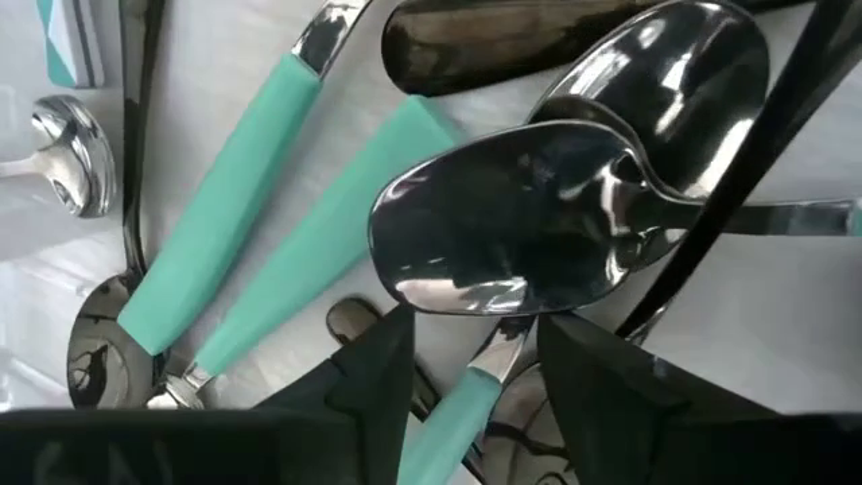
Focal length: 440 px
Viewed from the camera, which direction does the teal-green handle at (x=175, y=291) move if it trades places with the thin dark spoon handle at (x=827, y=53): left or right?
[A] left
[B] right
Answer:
[B] right
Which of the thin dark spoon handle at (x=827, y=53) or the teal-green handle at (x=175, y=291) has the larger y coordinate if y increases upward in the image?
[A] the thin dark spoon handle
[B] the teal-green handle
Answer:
[A] the thin dark spoon handle
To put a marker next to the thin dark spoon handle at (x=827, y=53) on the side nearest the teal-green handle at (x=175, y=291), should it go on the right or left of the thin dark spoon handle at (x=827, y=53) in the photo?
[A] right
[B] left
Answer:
[B] left
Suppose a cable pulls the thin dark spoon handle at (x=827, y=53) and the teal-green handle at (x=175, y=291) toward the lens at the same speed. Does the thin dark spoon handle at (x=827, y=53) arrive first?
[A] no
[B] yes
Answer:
[B] yes
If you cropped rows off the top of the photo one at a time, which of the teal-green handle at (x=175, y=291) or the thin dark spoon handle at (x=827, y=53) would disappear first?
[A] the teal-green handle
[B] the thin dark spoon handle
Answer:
[B] the thin dark spoon handle
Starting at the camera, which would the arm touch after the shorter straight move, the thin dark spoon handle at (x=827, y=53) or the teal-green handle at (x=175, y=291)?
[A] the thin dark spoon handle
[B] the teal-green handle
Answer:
[A] the thin dark spoon handle
